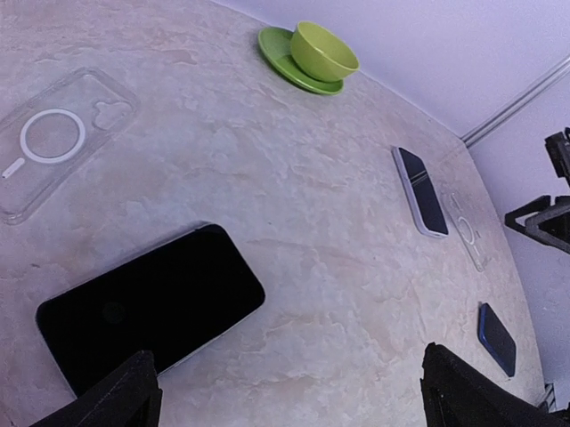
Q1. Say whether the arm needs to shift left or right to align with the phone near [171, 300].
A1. To center on the phone near [171, 300], the arm must translate left.

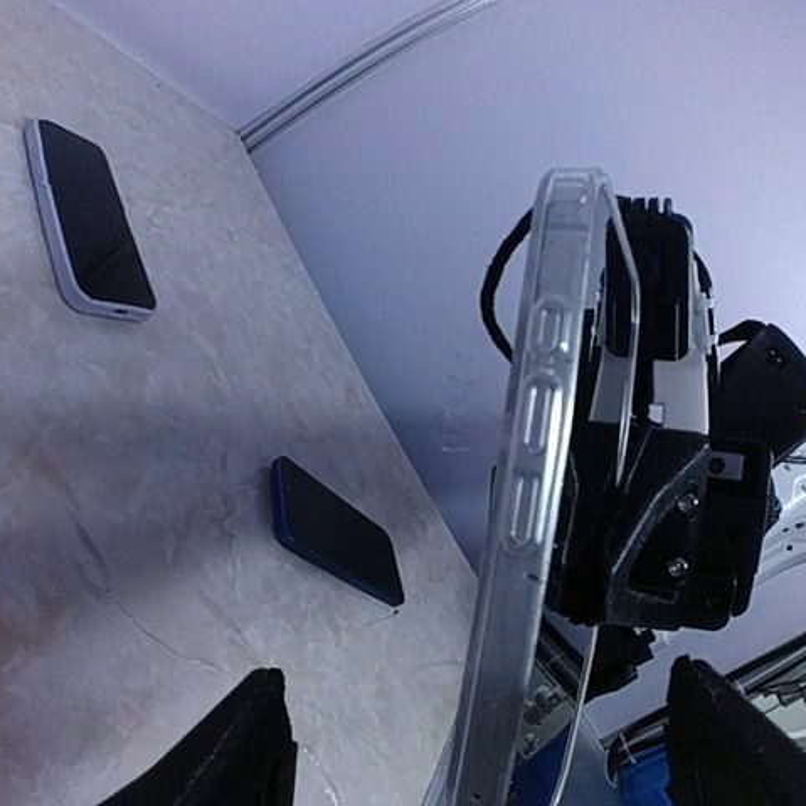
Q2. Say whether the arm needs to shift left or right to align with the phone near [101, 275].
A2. To center on the phone near [101, 275], the arm must translate left.

